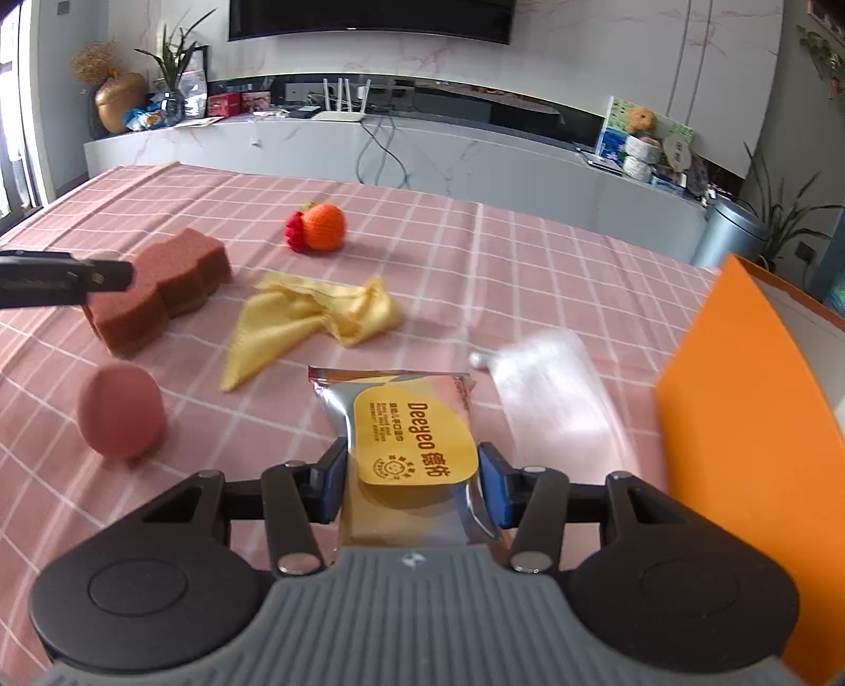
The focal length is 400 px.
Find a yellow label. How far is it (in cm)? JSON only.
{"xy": [412, 439], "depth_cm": 14.4}
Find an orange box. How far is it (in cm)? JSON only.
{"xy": [749, 396], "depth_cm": 13.7}
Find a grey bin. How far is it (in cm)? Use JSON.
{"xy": [734, 229], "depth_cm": 98.1}
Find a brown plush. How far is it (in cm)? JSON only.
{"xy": [640, 117], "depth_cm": 112.4}
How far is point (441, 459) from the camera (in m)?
0.137
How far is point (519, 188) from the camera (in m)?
1.315
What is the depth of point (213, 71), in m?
1.394
